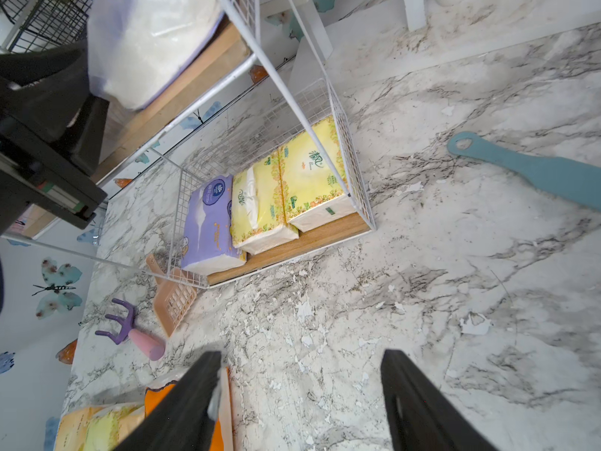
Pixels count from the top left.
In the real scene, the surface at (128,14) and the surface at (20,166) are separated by 0.09 m, point to point.
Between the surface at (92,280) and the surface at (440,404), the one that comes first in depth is the surface at (440,404).
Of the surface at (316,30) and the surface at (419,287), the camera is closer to the surface at (419,287).
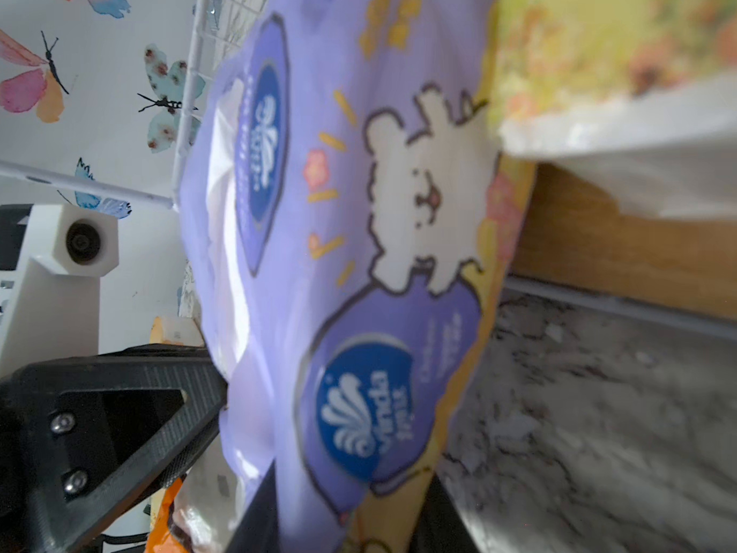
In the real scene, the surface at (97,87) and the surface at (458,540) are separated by 0.67 m, point to point.
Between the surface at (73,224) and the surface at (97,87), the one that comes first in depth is the surface at (73,224).
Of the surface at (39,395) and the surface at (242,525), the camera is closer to the surface at (242,525).
